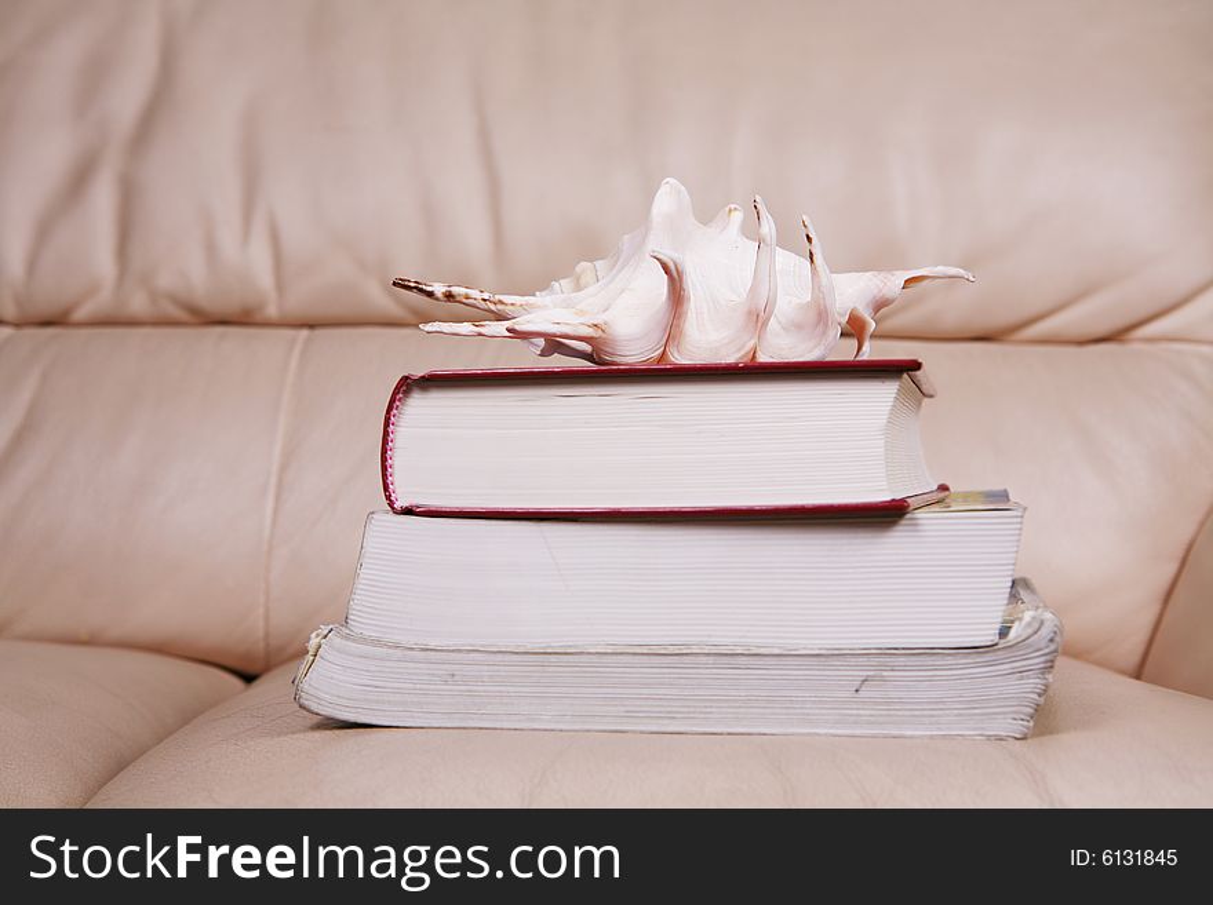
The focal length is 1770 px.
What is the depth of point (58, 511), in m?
0.770
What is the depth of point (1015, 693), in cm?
47.8
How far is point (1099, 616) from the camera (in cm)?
71.3
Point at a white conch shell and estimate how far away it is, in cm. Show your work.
Location: (691, 295)
Edges: (393, 283), (972, 278)
Size in pixels = sqrt((972 - 393)**2 + (283 - 278)**2) = 579 px
True size ~ 17.1 cm
Distance from the camera = focal length * true size / size in pixels = 1770 * 17.1 / 579 = 52.3 cm
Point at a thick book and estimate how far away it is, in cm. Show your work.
Location: (692, 685)
Edges: (295, 685), (1045, 685)
Size in pixels = 1045 - 295 = 750 px
True size ~ 20.8 cm
Distance from the camera = focal length * true size / size in pixels = 1770 * 20.8 / 750 = 49.1 cm
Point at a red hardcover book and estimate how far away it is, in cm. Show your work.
Location: (658, 442)
Edges: (381, 451), (914, 438)
Size in pixels = sqrt((914 - 381)**2 + (451 - 438)**2) = 533 px
True size ~ 15.0 cm
Distance from the camera = focal length * true size / size in pixels = 1770 * 15.0 / 533 = 49.8 cm
